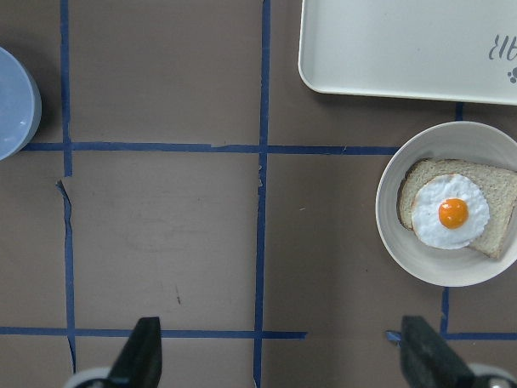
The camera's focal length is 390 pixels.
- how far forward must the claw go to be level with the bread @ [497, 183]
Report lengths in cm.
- ~31.9 centimetres.
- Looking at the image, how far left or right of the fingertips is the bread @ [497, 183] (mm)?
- 290 millimetres to the right.
